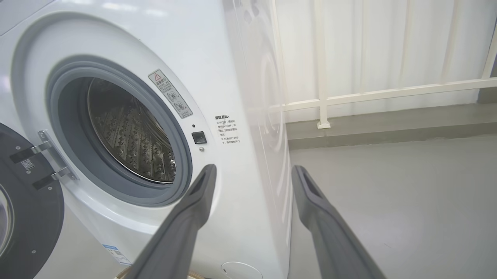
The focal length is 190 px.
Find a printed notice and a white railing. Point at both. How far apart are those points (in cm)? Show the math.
Printed notice: at (157, 78), depth ≈ 28.2 cm
White railing: at (304, 105), depth ≈ 100.0 cm
Offset across the image ≈ 44.5 cm
Depth offset = 100.0 − 28.2 = 71.8 cm
Straight-line distance = √(offset across the image² + depth offset²) = √(44.5² + 71.8²) = 84.5 cm
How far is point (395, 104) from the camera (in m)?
1.025
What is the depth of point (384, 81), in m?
0.923
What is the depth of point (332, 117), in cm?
114.1
